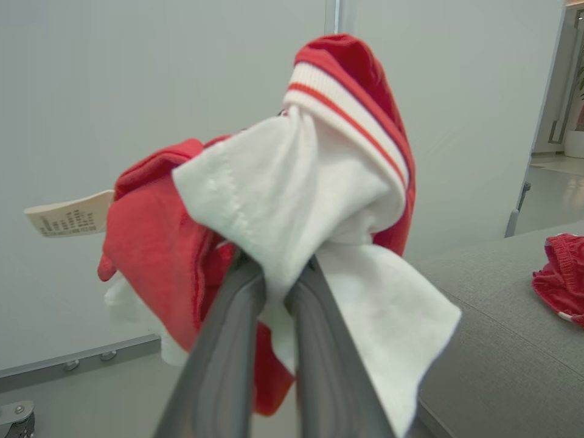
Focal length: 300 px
Prompt: Straight-line distance, the point at (50,368) to the point at (216,212), in meters? Answer in JSON.
Response: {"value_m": 0.943}

Prompt: How far from the point at (310,83) is the point at (448,412), in meters? Answer in JSON.
Response: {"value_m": 0.618}

Prompt: Please tell me the depth of the point at (310,83) as seen from the camera. Report lengths in meters. Answer in JSON.
Response: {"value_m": 0.082}

Prompt: Is the distance from the camera to the point at (545,143) greater than the distance to the point at (448,412)? Answer in JSON.
Response: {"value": true}

Prompt: Measure how far the point at (508,66) and the point at (545,143) are from each other. Report lengths in meters. Answer in JSON.
Response: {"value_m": 4.053}

Prompt: Find the distance between the point at (508,66) and the camera. Report lengths in meters. Answer in JSON.
Response: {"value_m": 1.064}

Prompt: what depth is the point at (50,368) at
Report lengths in meters. Answer in JSON.
Response: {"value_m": 0.697}

